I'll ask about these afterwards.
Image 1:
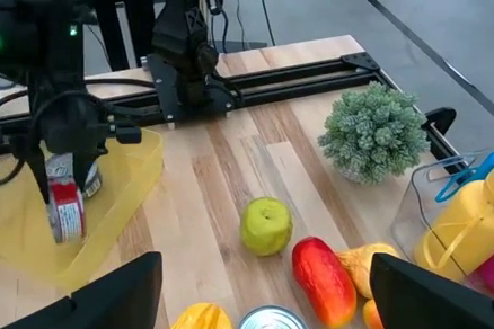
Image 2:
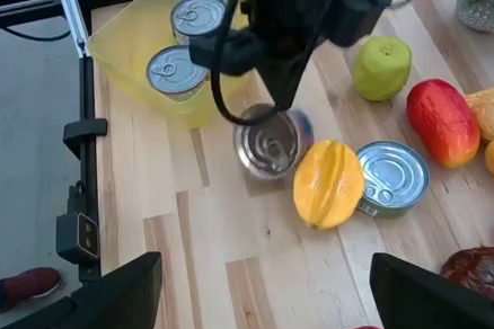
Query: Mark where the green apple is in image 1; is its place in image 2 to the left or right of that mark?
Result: Right
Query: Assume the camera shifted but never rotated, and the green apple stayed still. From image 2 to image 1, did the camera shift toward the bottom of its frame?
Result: No
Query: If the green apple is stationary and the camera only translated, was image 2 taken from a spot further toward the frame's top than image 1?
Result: No
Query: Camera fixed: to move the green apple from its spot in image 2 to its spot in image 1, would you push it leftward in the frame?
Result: Yes
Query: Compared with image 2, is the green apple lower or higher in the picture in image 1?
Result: Lower
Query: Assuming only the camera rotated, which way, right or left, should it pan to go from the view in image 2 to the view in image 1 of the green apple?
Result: Right
